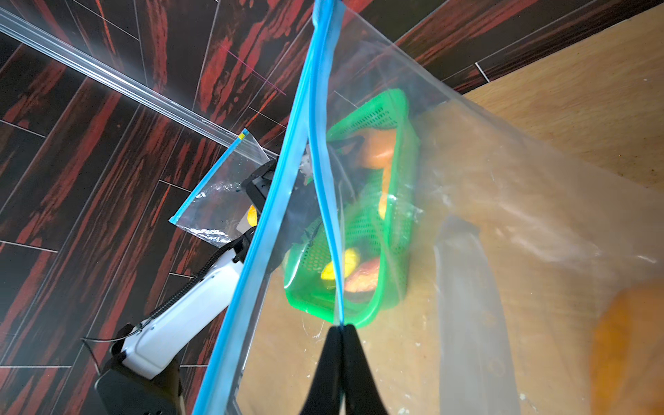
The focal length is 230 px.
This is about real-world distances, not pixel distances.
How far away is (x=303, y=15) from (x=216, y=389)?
415 millimetres

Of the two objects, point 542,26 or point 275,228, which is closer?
point 275,228

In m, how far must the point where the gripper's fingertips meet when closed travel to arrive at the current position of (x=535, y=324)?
0.26

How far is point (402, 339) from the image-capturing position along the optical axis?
0.34m

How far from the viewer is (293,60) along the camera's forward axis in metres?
0.42

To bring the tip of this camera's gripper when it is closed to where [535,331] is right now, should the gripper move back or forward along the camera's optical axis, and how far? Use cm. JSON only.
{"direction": "forward", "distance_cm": 14.2}

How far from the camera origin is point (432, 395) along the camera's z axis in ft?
0.95

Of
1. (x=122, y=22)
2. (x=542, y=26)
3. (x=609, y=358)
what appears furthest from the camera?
(x=122, y=22)

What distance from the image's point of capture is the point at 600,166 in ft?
0.78

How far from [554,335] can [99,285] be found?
0.90 meters

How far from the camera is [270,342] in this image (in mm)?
622

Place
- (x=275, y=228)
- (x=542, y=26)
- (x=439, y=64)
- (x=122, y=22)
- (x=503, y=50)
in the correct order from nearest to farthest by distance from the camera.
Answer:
(x=275, y=228), (x=542, y=26), (x=503, y=50), (x=439, y=64), (x=122, y=22)

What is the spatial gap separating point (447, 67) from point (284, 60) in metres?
0.28

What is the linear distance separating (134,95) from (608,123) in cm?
96.8

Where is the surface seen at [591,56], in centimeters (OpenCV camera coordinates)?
(30.4, -16.6, 27.5)

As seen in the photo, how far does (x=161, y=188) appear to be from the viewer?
68.6 centimetres

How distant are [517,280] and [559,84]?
236mm

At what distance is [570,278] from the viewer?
0.754 feet

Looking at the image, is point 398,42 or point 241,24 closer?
point 398,42

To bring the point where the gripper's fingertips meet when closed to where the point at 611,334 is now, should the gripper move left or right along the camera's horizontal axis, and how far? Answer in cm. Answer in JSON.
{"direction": "right", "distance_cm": 23.6}

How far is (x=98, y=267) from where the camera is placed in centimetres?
59.5

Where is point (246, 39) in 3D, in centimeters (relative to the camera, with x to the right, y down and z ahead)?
(-15.7, -27.1, 40.5)

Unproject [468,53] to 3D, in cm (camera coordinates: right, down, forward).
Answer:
(19.6, -21.1, 34.5)

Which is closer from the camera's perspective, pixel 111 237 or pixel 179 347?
pixel 179 347

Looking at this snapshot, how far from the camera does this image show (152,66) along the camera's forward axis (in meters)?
0.54

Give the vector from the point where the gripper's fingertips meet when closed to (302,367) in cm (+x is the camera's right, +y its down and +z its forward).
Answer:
(-7.1, 26.8, 39.5)

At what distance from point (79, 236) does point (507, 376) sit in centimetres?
89.0
